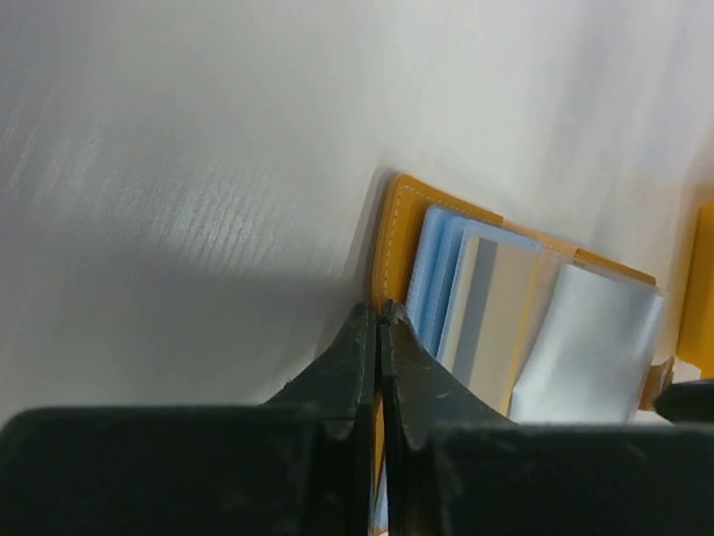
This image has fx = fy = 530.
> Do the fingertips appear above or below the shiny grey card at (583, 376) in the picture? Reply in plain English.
In the picture, the fingertips are above the shiny grey card at (583, 376).
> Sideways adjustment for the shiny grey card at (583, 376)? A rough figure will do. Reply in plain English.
Measured sideways from the fingers, the position of the shiny grey card at (583, 376) is 9 centimeters right.
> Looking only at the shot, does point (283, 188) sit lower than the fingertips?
No.
